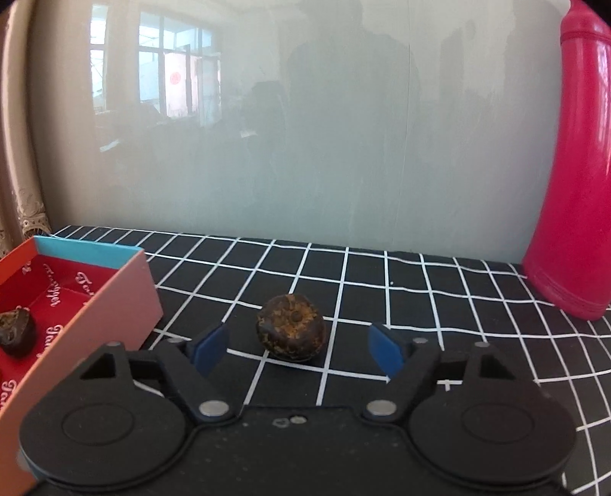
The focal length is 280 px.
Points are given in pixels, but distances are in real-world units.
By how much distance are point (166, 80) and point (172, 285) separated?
25.3 cm

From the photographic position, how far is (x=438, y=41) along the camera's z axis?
0.652 feet

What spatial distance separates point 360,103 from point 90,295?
0.320 metres

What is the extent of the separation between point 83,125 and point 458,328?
0.553 m

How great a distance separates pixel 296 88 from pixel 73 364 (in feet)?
0.988

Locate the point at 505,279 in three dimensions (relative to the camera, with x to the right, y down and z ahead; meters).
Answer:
(0.214, 0.021, 0.239)

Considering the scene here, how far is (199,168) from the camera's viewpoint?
0.323 meters

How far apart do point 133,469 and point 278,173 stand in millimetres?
307

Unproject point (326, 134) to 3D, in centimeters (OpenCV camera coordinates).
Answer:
(2.7, -13.1, 27.7)

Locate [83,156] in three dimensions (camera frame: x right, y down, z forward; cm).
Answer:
(-35.8, -17.1, 34.4)

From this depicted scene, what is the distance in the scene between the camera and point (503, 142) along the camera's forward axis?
0.232m

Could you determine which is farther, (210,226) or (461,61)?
(210,226)

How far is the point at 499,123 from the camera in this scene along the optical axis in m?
0.224

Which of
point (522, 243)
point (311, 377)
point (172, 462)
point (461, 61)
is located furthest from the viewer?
point (522, 243)

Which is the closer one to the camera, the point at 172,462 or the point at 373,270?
the point at 172,462

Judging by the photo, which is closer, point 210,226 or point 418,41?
point 418,41

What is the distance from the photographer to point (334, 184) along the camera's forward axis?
0.991ft

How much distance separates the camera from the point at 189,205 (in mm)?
352

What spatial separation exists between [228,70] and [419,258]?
0.292 metres

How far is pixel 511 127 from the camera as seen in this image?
221 mm

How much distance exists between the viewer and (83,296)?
0.204 m

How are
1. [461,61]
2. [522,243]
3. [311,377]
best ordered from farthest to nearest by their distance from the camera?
1. [522,243]
2. [461,61]
3. [311,377]

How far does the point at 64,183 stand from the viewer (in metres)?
0.377
